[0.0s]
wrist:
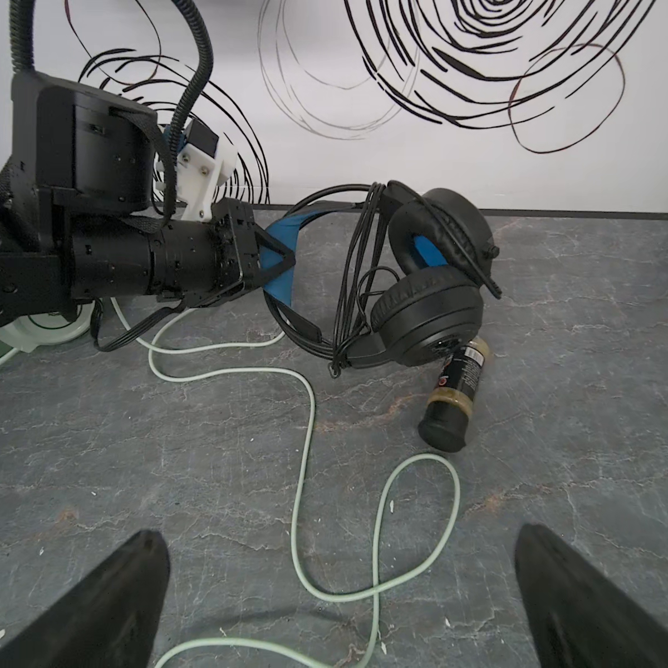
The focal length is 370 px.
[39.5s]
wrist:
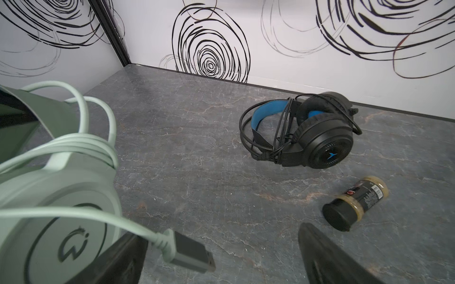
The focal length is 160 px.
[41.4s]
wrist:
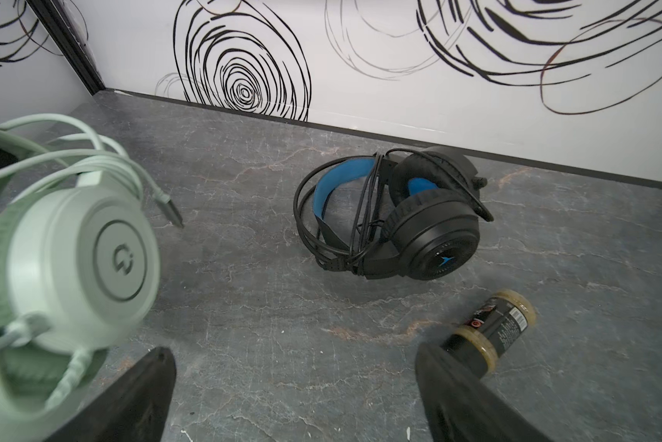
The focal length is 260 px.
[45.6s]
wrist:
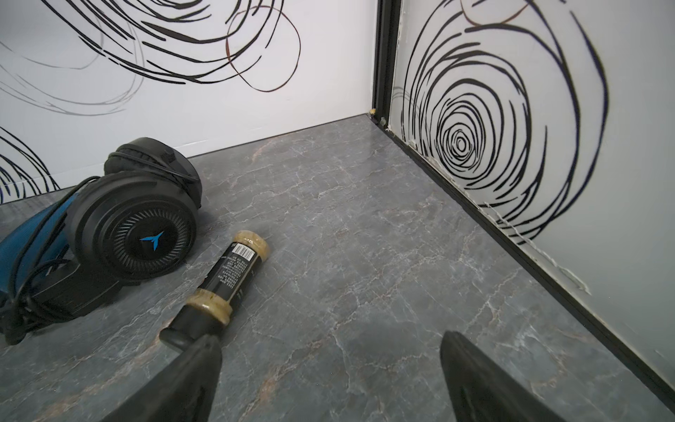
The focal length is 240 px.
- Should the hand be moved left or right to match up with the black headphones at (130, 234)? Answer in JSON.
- {"result": "left"}
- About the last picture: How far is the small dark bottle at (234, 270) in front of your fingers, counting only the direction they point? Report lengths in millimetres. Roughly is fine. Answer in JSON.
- {"result_mm": 106}
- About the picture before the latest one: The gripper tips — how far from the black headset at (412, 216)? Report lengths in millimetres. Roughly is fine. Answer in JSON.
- {"result_mm": 212}
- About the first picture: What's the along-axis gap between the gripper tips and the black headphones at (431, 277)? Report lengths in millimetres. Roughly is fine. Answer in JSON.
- {"result_mm": 208}
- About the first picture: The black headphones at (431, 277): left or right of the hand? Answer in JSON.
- {"result": "right"}
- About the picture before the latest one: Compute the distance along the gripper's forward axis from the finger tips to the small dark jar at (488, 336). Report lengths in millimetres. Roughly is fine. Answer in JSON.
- {"result_mm": 102}
